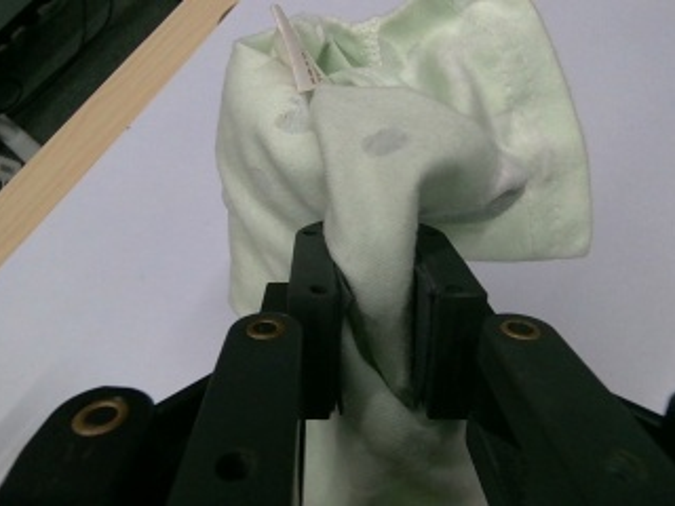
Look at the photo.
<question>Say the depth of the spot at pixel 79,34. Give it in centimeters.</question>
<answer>163.1 cm or so.</answer>
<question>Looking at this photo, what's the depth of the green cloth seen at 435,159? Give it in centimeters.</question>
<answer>9.5 cm.</answer>
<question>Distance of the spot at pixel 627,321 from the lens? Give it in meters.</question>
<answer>Looks like 0.206 m.</answer>
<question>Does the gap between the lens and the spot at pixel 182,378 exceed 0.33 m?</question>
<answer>no</answer>
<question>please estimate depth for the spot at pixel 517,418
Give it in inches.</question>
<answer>The camera is 2.4 in from the spot at pixel 517,418.</answer>
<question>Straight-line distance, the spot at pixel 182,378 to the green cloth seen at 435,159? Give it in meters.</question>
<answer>I get 0.207 m.</answer>
